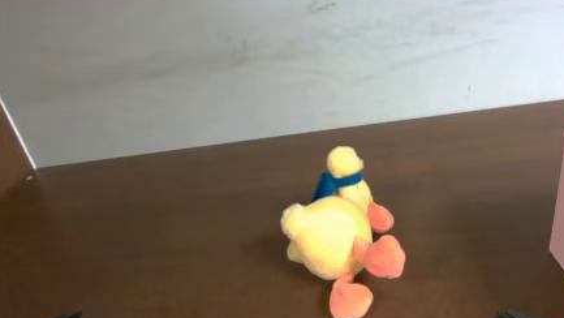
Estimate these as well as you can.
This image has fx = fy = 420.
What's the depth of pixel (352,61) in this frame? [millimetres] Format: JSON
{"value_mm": 589}

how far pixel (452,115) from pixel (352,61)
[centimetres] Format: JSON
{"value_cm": 16.1}

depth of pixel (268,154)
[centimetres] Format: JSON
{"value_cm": 59.6}

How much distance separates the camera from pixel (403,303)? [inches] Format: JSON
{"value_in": 12.2}

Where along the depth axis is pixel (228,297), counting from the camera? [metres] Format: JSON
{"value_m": 0.355}

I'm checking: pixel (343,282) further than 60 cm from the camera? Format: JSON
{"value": false}

